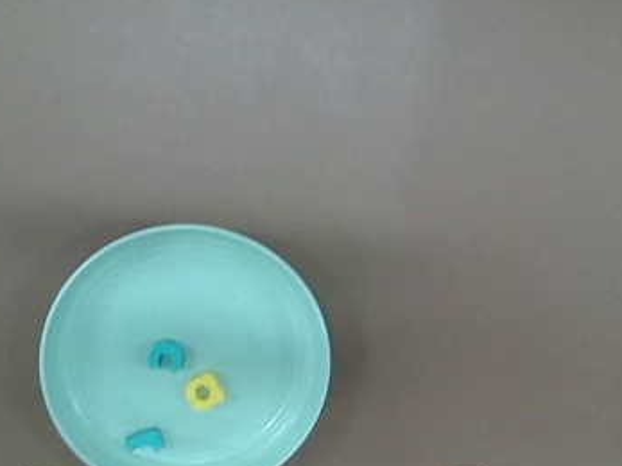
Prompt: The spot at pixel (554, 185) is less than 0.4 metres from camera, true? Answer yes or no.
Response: no

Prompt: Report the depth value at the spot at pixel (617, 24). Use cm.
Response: Looks like 49.5 centimetres.

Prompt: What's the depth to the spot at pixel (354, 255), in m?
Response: The camera is 0.501 metres from the spot at pixel (354, 255).

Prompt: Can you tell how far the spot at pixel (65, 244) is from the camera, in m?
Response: About 0.479 metres from the camera.

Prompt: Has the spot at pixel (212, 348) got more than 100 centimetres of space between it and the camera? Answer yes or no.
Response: no

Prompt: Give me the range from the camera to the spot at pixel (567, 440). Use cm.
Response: That's 54.1 centimetres.

